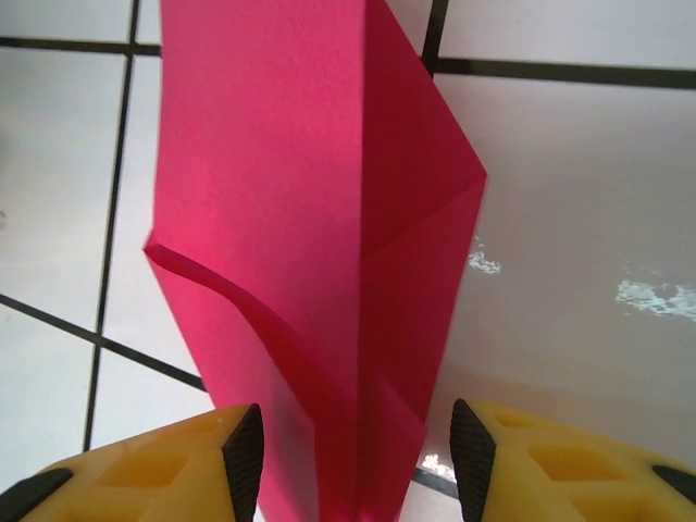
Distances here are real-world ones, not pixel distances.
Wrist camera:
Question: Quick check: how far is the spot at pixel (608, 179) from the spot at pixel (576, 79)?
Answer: Roughly 2 cm.

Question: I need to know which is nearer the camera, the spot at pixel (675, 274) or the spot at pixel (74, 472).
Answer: The nearer one is the spot at pixel (74, 472).

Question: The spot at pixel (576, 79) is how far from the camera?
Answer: Its depth is about 9 cm.

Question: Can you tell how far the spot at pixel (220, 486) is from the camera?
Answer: I'd say 7 cm.

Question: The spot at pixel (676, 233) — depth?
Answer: Close to 9 cm.

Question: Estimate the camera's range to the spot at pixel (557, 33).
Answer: The camera is 9 cm from the spot at pixel (557, 33).

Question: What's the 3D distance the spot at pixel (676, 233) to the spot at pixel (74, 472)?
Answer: ~12 cm

